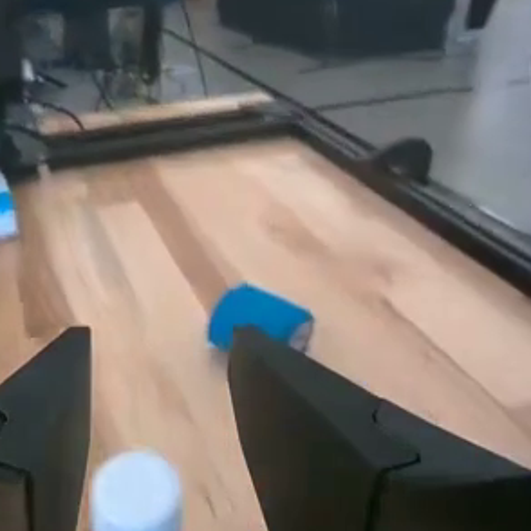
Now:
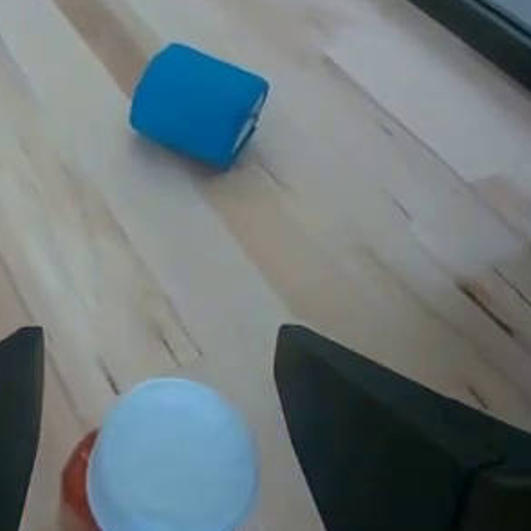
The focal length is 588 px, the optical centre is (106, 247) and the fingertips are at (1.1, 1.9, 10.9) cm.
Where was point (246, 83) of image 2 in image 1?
[291, 314]
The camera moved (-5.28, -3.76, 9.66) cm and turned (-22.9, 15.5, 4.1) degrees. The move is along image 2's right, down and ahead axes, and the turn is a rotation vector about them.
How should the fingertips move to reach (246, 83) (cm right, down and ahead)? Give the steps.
In image 1: (291, 314)
Lens distortion: small
Without the rotation = (291, 314) rotated by (22.9, -15.5, -4.1) degrees = (124, 67)
Disparity in x = 124 - 246 = -122 px
Pixels from centre = 124 - 106 = 18 px
Depth = (focal length * move right - pixels from centre * move ahead) / disparity = (588 * (-5.28) - 18 * 9.66) / (-122) = (-3104.64 - 173.88) / (-122) = -3278.52 / (-122) = 26.9 cm
Right of the camera = (x - centre x) * depth / focal length = (246 - 106) * 26.9 / 588 = 6.4 cm
Down from the camera = (y - centre y) * depth / focal length = (83 - 247) * 26.9 / 588 = -7.5 cm
From the fingertips = (right, down, depth) - fingertips = (6.4, -7.5, 26.9) - (1.1, 1.9, 10.9) = (5.3, -9.4, 16.0) cm
Would closing now pinch that exact spot? no
